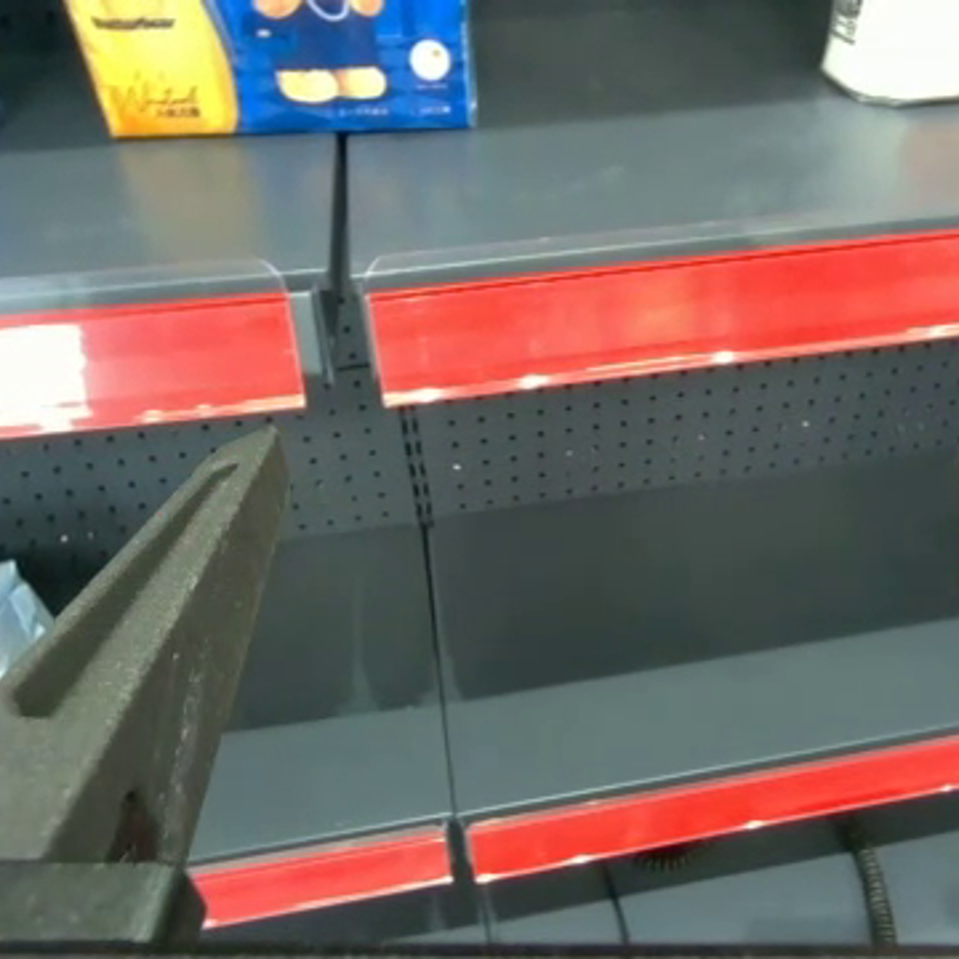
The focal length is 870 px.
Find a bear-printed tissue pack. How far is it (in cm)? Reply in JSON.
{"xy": [203, 65], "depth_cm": 36.3}
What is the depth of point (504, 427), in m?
0.75
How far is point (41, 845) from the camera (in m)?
0.07
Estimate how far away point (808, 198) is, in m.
0.34
